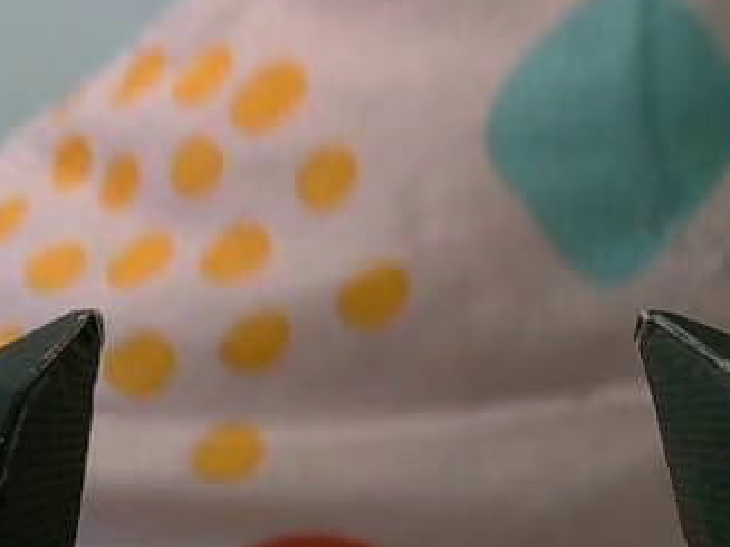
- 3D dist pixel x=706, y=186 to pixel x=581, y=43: 40 mm
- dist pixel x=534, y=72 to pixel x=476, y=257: 40 mm
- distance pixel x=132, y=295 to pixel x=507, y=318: 84 mm
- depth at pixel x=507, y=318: 194 mm
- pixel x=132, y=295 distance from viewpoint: 204 mm
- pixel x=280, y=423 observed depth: 203 mm
